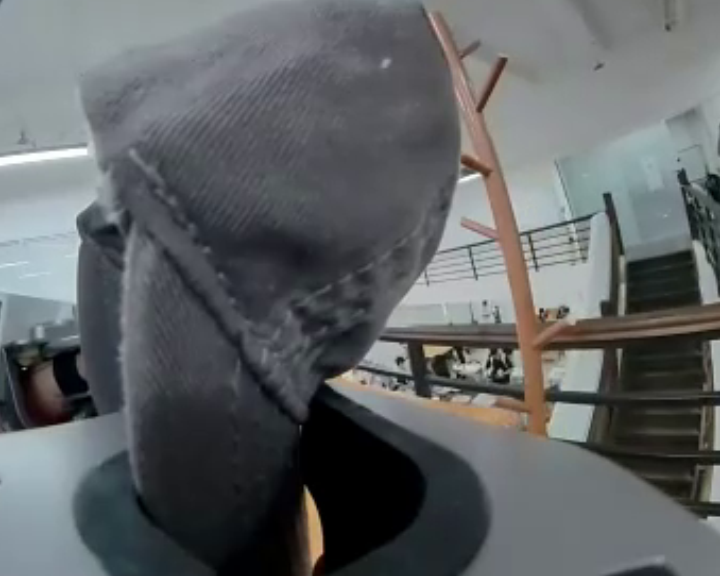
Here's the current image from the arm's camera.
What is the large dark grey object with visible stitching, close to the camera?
A piece of stitched grey fabric
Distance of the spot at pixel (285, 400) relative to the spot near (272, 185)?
4.6 cm
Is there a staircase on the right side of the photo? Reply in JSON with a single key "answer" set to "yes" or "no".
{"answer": "yes"}
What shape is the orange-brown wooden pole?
It is long and thin, with short pegs sticking out along it.
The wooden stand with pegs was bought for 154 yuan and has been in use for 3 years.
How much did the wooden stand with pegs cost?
The wooden stand with pegs cost 154 yuan.
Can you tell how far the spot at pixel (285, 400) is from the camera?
6.9 cm
